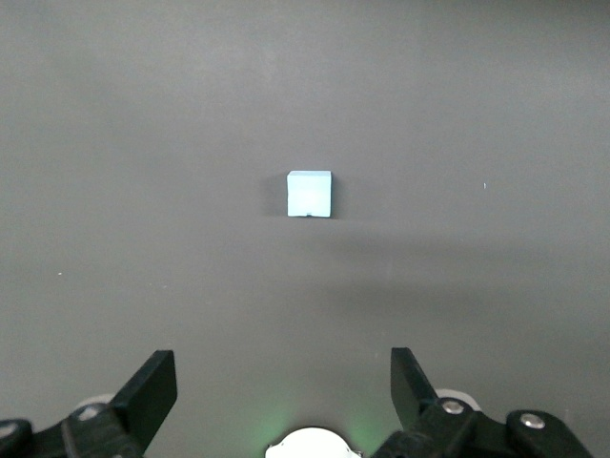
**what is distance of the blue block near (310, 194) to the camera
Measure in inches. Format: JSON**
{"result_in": 20.6}

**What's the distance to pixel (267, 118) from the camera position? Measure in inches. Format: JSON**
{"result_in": 21.9}

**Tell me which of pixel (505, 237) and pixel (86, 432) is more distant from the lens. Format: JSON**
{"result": "pixel (505, 237)"}

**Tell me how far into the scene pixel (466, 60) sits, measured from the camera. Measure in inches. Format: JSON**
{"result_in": 20.6}

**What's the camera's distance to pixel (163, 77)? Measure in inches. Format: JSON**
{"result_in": 21.6}

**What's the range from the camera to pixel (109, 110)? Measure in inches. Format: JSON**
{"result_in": 22.2}

